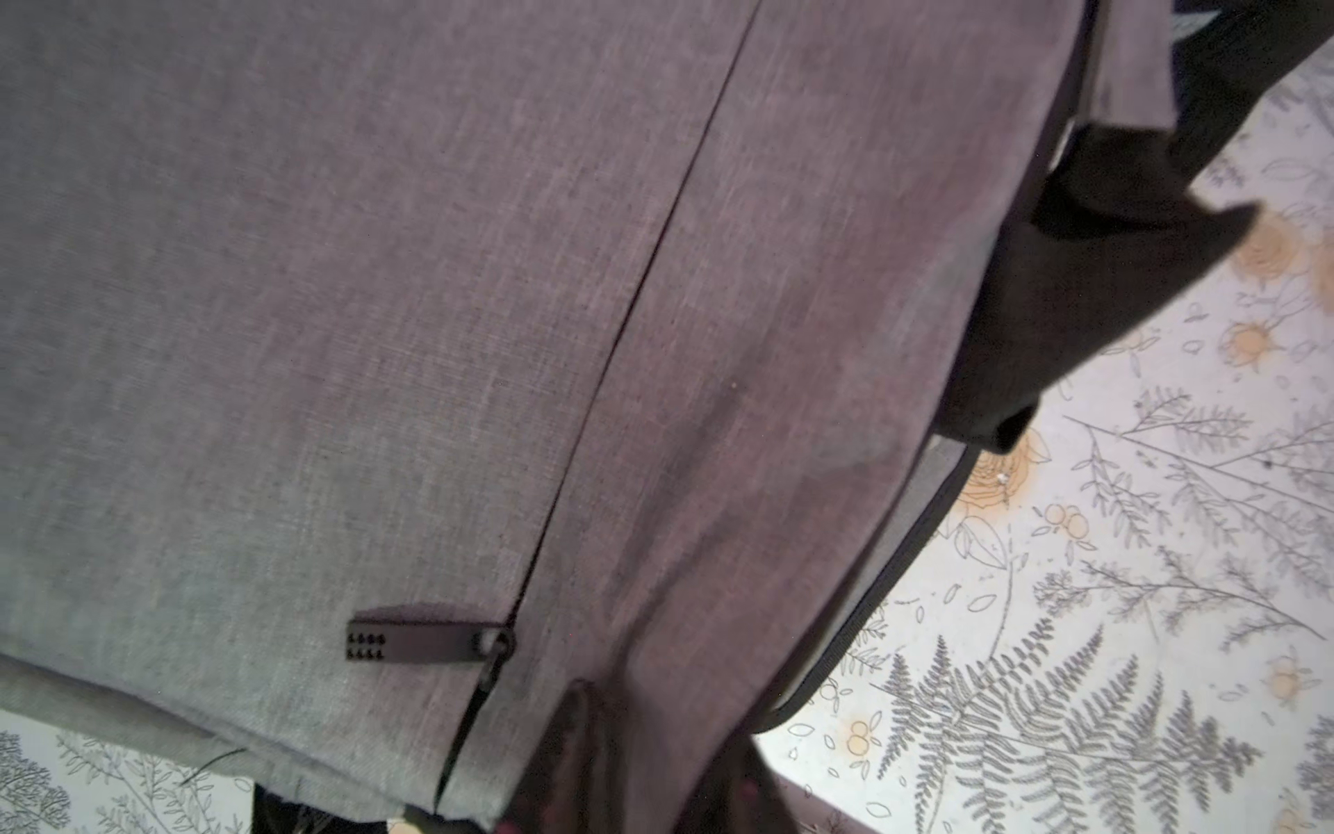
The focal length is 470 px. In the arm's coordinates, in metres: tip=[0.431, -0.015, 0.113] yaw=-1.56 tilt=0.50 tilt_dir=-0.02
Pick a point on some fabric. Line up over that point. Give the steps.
Fabric: pixel (362, 325)
Where the gripper would land: (652, 682)
Gap right in the image: about -0.062 m
Gap up in the image: about 0.073 m
Image right, in the arm's axes = (cos(yaw), sin(yaw)) = (cos(-1.56), sin(-1.56)) = (0.011, -1.000)
Image up, in the arm's axes = (-sin(yaw), cos(yaw)) = (1.000, 0.011)
Move = gap right * image right + gap up * image up = -0.062 * (0.011, -1.000) + 0.073 * (1.000, 0.011) = (0.072, 0.063) m
Target = tip + move = (0.431, -0.015) + (0.072, 0.063) = (0.503, 0.048) m
Distance to move = sqrt(0.072^2 + 0.063^2) = 0.096 m
Already lined up (within 0.02 m)? 0.096 >= 0.02, so no
